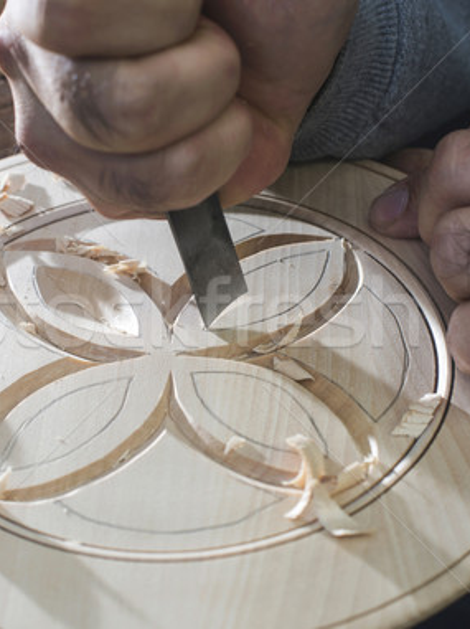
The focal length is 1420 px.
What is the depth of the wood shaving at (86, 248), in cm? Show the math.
Opposite edges: (55, 240), (125, 259)
Real span ≈ 3.0 cm
Apparent span = sqrt((125 - 55)^2 + (259 - 240)^2) = 73 px
Distance = focal length * real span / apparent span = 1420 * 3.0 / 73 = 58.4 cm
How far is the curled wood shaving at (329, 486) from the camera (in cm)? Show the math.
Opposite edges: (288, 438), (366, 534)
Real span ≈ 4.3 cm
Apparent span = sqrt((366 - 288)^2 + (534 - 438)^2) = 124 px
Distance = focal length * real span / apparent span = 1420 * 4.3 / 124 = 49.2 cm
